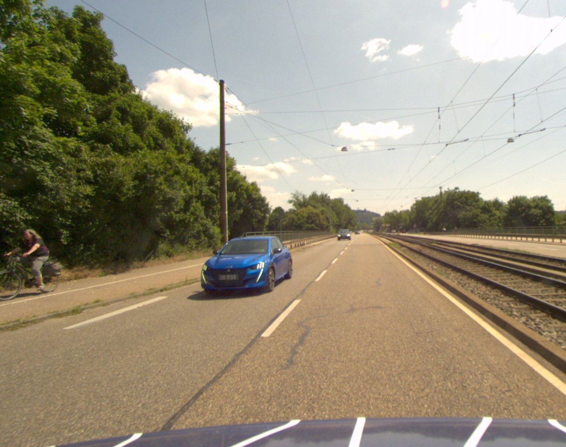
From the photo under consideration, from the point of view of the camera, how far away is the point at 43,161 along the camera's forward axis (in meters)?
13.2

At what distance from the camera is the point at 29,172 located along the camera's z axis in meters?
12.6

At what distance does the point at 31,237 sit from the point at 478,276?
12370mm

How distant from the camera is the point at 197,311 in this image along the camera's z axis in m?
8.84

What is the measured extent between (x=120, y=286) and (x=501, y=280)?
1156 cm

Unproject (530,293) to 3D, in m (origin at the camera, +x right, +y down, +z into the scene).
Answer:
(5.90, 1.67, 7.83)

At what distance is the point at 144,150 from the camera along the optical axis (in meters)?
17.9

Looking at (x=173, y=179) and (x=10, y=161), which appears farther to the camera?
(x=173, y=179)

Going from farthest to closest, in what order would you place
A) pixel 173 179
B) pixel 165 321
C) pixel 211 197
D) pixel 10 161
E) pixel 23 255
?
pixel 211 197
pixel 173 179
pixel 10 161
pixel 23 255
pixel 165 321

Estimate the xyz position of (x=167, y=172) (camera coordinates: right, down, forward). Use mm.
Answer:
(-4610, -2143, 17348)

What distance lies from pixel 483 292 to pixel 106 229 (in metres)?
14.6

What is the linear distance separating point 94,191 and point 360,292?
33.8 feet

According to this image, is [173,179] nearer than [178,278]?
No

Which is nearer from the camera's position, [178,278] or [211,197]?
[178,278]

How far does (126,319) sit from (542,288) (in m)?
9.46

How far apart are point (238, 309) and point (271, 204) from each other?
1303 inches

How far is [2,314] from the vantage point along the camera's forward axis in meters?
9.35

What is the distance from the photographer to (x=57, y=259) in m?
14.7

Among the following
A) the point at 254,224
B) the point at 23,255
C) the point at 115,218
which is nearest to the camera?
the point at 23,255

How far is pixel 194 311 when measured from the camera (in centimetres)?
870

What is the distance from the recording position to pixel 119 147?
16594mm

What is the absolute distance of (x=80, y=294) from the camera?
11.6 meters

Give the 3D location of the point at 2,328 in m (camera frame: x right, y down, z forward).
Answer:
(-4.85, 1.91, 7.89)
